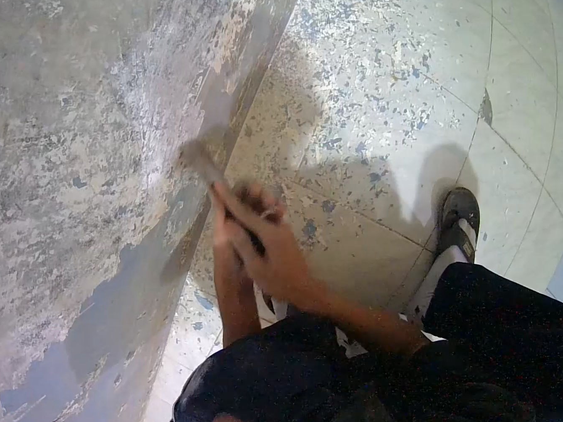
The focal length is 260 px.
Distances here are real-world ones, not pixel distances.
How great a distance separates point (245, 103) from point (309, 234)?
0.859 feet

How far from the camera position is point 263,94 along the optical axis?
43.0 cm

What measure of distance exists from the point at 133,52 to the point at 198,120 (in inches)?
5.85

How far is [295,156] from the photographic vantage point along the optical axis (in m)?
0.457

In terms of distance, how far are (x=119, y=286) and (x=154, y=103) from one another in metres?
0.204

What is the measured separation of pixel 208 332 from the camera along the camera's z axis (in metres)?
0.578

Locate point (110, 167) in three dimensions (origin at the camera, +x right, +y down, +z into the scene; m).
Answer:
(-0.126, -0.033, 0.159)

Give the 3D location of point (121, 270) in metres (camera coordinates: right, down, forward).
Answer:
(-0.169, 0.065, 0.234)

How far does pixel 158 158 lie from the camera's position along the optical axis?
0.229m

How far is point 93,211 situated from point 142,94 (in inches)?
3.82

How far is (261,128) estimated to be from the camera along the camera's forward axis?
1.471ft

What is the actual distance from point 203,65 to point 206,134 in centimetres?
10.3

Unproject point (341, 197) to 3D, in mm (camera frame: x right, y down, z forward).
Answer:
(110, -25, 467)

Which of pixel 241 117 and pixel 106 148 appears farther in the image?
pixel 241 117

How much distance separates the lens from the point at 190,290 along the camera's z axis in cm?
55.1

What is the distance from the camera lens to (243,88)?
14.12 inches

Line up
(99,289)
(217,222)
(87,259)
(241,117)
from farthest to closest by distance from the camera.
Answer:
1. (241,117)
2. (217,222)
3. (99,289)
4. (87,259)

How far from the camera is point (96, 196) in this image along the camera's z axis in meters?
0.155

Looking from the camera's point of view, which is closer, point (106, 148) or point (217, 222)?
point (106, 148)

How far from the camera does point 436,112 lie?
15.92 inches

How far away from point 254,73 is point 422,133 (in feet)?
1.054

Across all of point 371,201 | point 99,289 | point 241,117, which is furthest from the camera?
point 371,201

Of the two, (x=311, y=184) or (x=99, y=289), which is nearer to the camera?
(x=99, y=289)
